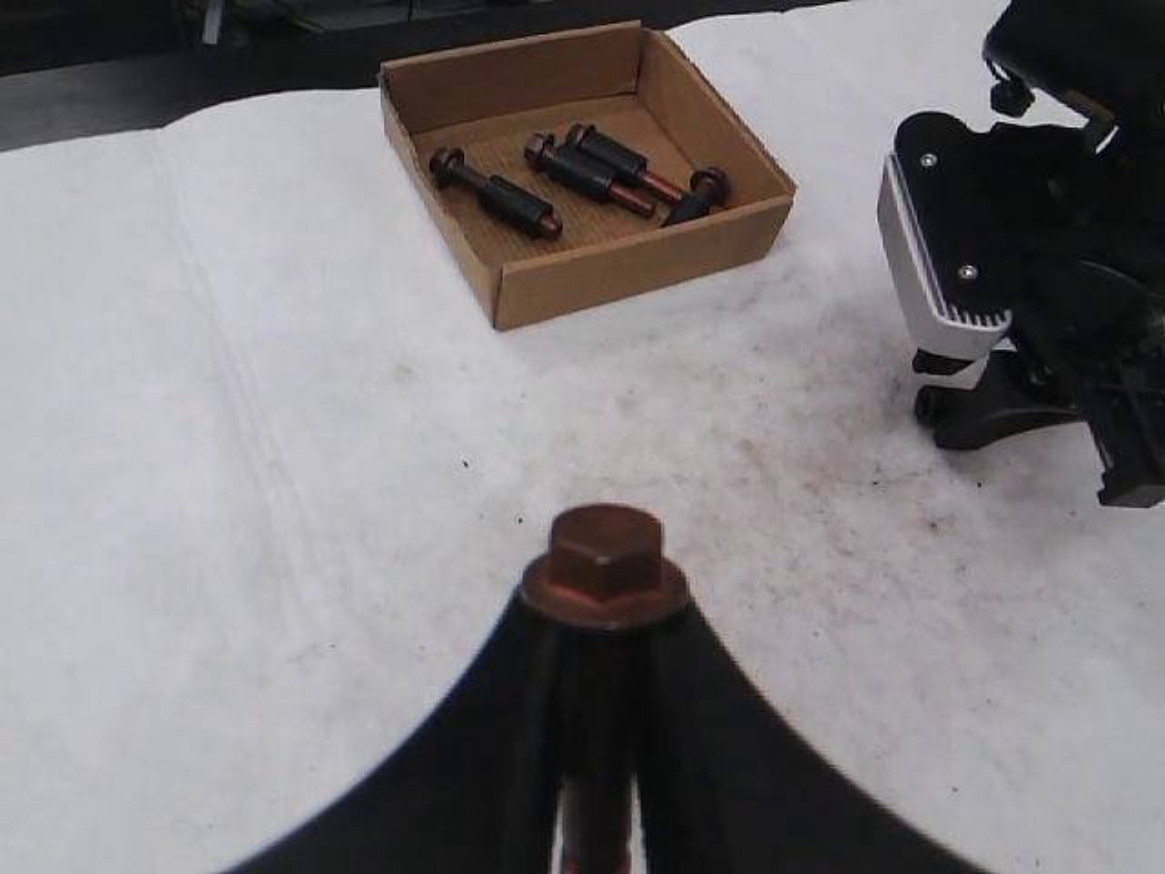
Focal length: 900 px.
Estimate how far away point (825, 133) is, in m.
0.53
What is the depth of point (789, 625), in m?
0.34
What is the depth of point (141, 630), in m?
0.30
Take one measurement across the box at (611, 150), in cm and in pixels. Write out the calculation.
True span ~ 16.6 cm
Opposite edges: (425, 202), (738, 116)
Span in pixels = sqrt((738 - 425)**2 + (202 - 116)**2) = 325 px
